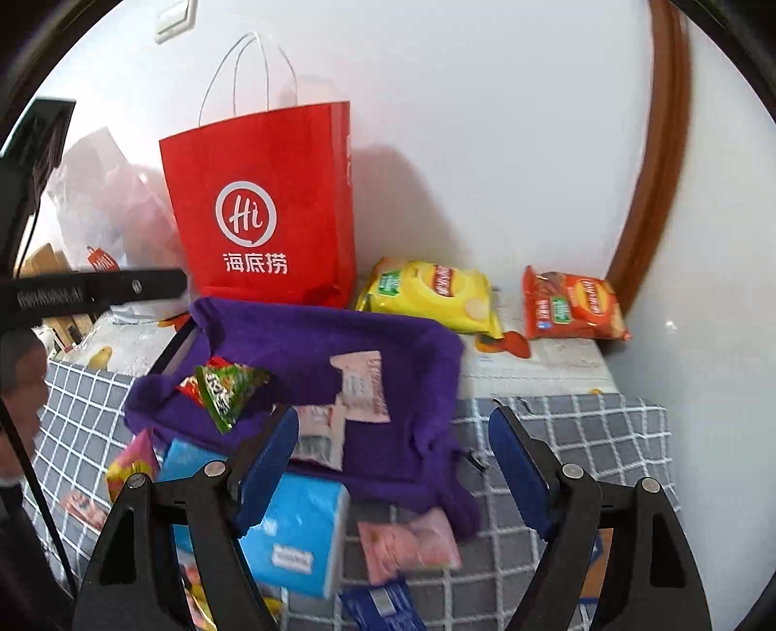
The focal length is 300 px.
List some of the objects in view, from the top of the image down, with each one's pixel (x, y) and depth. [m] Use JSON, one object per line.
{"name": "red paper bag", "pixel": [262, 202], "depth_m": 0.283}
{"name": "yellow chip bag", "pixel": [460, 301], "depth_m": 0.384}
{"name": "red chip bag", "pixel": [557, 305], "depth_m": 0.386}
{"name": "red chip bag", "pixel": [188, 386], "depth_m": 0.270}
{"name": "green snack packet", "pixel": [224, 391], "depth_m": 0.252}
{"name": "pink snack packet", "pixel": [363, 399], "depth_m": 0.286}
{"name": "pink snack packet", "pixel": [321, 439], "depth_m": 0.243}
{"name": "purple cloth-covered tray", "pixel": [410, 461], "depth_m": 0.243}
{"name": "pink snack packet", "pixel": [427, 541], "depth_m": 0.184}
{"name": "blue box", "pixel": [297, 545], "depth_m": 0.147}

